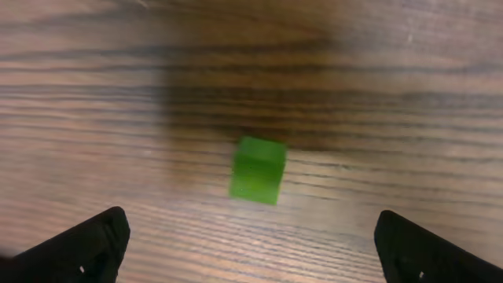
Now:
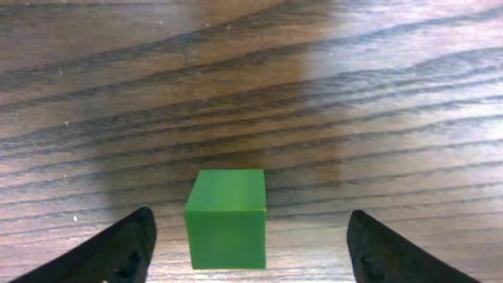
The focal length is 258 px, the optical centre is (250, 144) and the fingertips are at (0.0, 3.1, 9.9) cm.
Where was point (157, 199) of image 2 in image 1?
[208, 149]
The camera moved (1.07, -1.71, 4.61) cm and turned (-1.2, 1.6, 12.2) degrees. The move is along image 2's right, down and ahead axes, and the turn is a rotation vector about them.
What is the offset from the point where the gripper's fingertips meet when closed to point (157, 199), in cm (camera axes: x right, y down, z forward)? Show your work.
Match in image 1: (208, 149)
Lens distortion: small
Without the rotation = (208, 149) rotated by (1.2, -1.6, -12.2) degrees = (202, 153)
Shift in y = 153 - 199 = -46 px
Pixels from centre = 153 - 144 = 9 px
Depth = (focal length * move down - pixels from centre * move ahead) / shift = (258 * (-1.71) - 9 * 4.61) / (-46) = (-441.18 - 41.49) / (-46) = -482.67 / (-46) = 10.5 cm
Right of the camera = (x - centre x) * depth / focal length = (157 - 250) * 10.5 / 258 = -3.8 cm
Down from the camera = (y - centre y) * depth / focal length = (199 - 144) * 10.5 / 258 = 2.2 cm
From the fingertips = (right, down, depth) - fingertips = (-3.8, 2.2, 10.5) - (0.0, 3.1, 9.9) = (-3.8, -0.9, 0.6) cm
Is that point where the fingertips would close? maybe
